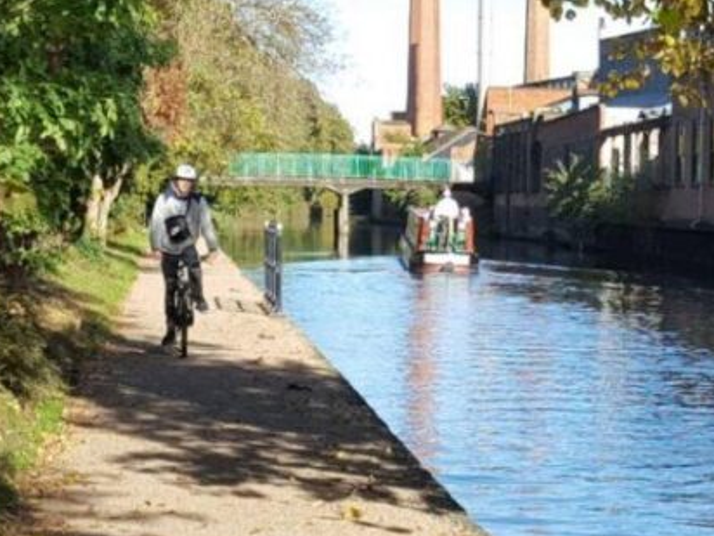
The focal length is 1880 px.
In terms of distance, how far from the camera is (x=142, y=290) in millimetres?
32440

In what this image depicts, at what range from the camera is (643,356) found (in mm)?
24372

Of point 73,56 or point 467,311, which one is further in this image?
point 467,311

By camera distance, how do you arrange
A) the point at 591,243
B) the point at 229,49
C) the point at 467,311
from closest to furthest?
1. the point at 467,311
2. the point at 229,49
3. the point at 591,243

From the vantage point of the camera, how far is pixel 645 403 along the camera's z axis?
18.8 m

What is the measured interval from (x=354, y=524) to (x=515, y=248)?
65320 millimetres

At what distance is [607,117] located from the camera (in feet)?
251

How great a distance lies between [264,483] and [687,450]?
5073mm

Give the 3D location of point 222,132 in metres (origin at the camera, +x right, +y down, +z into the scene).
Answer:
(-2.93, -2.96, 41.48)

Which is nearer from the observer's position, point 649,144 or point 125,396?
point 125,396

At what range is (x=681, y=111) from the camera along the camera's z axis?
6116cm

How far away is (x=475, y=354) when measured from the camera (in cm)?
2434

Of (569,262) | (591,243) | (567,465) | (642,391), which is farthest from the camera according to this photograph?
(591,243)

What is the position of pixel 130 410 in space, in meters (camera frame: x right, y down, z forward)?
(-1.78, 1.12, 15.04)

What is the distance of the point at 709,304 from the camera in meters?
36.2

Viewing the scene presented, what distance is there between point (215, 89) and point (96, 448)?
2823 cm

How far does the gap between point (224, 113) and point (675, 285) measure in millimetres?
11259

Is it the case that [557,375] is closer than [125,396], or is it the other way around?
[125,396]

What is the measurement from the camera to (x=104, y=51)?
15.9m

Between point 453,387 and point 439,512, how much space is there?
962cm

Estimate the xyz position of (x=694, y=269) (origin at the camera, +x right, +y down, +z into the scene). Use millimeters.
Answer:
(9577, 55, 53065)

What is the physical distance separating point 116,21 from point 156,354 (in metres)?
8.18

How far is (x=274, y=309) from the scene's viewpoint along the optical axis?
29.0 meters
